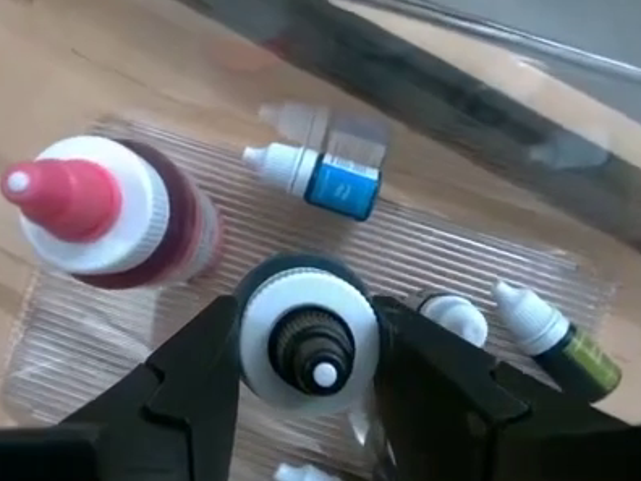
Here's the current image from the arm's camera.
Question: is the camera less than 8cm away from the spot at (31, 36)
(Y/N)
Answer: N

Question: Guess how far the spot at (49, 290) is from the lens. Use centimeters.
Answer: 18.9cm or so.

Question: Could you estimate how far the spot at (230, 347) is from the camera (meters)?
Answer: Estimated at 0.084m.

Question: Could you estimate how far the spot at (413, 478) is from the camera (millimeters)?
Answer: About 85mm from the camera.

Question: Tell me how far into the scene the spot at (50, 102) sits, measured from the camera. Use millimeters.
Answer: Estimated at 192mm.

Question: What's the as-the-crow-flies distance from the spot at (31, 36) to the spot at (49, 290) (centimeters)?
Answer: About 10.1cm, straight-line.

